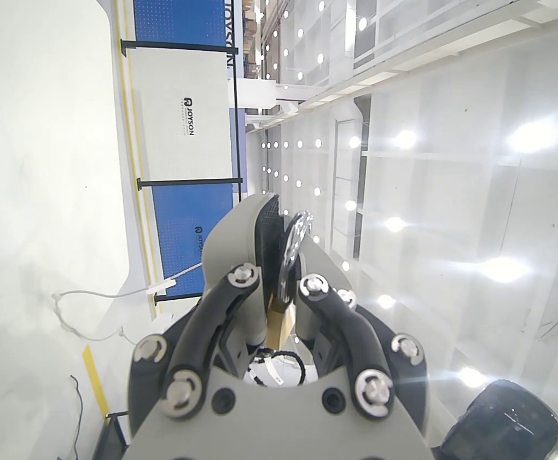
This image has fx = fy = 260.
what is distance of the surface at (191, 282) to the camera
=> around 319 centimetres
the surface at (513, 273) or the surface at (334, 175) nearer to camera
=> the surface at (513, 273)
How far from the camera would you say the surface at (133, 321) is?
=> around 254 centimetres
